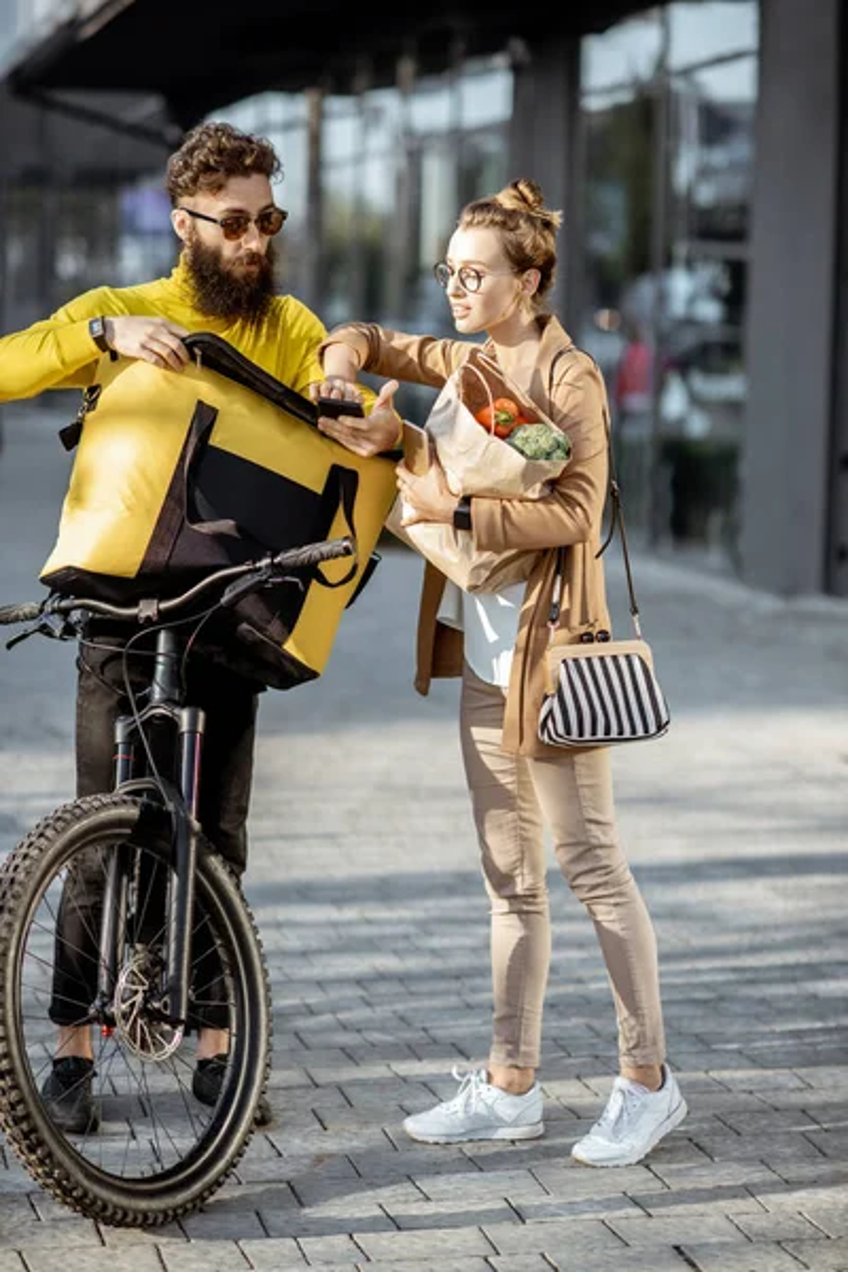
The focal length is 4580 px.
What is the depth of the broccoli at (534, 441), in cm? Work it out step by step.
Edges: (506, 440), (568, 441)
Physical span ≈ 11.1 cm
Span in the image = √((568 − 506)² + (441 − 440)²) = 62 px
Distance from the camera = focal length × physical span ÷ span in the image = 4580 × 11.1 ÷ 62 = 820.0 cm
